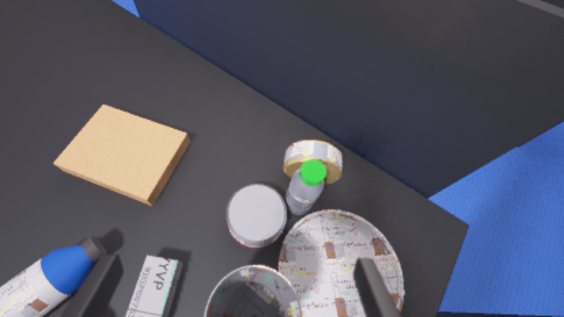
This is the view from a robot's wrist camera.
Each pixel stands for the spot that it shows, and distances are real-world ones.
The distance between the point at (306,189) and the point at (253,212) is 8.6 centimeters.
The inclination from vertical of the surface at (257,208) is 90°.
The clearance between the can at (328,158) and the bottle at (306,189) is 0.8 centimeters.
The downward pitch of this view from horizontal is 62°.
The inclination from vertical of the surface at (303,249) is 90°.
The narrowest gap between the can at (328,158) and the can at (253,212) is 3.3 centimeters.
